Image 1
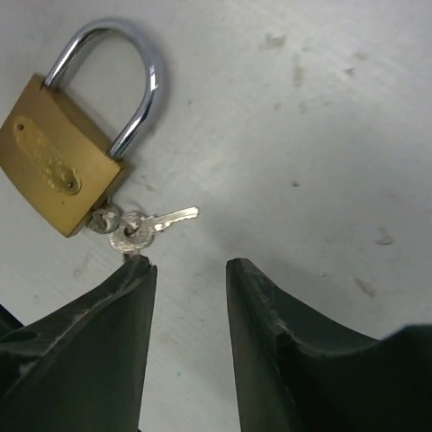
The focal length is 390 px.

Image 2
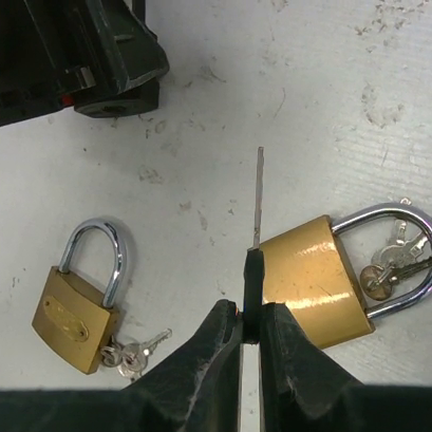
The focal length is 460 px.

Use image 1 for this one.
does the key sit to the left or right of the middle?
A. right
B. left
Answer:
B
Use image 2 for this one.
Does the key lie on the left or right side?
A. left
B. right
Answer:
B
